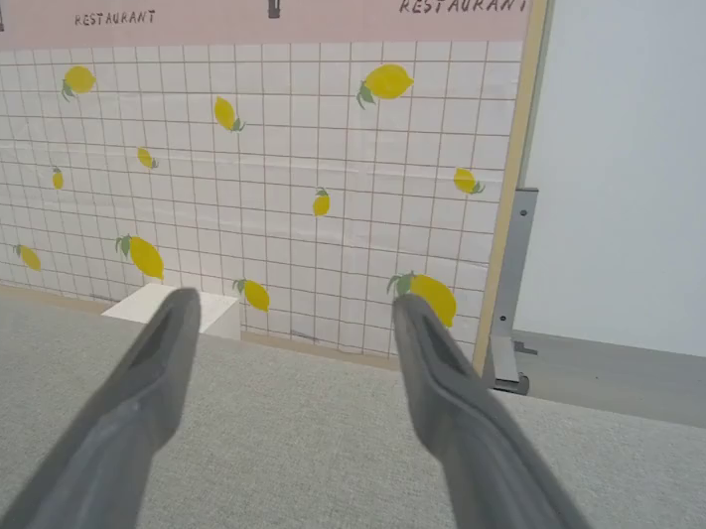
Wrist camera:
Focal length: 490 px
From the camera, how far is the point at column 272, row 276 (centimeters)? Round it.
94 cm

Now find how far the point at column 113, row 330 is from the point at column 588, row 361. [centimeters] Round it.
95 cm

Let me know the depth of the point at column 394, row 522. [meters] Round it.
0.25 m

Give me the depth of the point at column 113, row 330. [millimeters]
423 mm

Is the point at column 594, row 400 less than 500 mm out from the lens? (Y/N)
N

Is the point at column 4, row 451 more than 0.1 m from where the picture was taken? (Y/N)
Y

